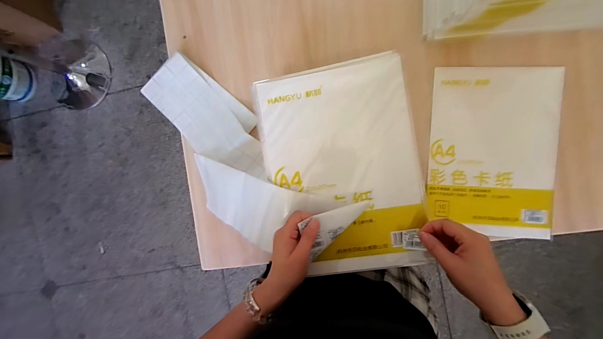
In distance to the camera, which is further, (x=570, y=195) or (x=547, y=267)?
(x=547, y=267)

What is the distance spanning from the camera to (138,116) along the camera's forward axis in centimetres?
140.6

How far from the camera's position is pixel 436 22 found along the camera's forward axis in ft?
1.380

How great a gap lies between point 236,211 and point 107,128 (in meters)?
1.360

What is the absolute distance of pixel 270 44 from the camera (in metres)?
0.500

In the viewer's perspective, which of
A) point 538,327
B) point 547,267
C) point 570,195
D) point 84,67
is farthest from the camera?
point 84,67

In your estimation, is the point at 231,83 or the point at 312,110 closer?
the point at 312,110

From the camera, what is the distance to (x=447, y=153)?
466 mm

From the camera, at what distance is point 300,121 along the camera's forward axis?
38.9 cm

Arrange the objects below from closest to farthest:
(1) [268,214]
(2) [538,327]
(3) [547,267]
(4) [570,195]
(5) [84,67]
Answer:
(2) [538,327] → (1) [268,214] → (4) [570,195] → (3) [547,267] → (5) [84,67]

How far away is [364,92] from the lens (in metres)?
0.373

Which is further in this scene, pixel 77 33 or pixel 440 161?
pixel 77 33

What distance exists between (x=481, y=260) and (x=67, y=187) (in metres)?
1.801

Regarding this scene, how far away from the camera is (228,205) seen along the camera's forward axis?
0.459m

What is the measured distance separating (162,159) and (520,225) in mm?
1495

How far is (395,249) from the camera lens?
1.255ft

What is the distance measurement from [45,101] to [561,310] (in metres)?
2.582

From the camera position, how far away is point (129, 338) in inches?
53.92

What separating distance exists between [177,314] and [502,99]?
163.2 centimetres

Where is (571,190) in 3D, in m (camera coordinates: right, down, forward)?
(0.468, 0.036, 0.450)

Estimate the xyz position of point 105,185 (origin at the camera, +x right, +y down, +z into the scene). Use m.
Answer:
(-1.018, 0.084, 1.357)

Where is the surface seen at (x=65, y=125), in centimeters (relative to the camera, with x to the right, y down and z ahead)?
(-126.4, -23.5, 139.5)

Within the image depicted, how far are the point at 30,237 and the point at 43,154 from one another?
0.435 metres
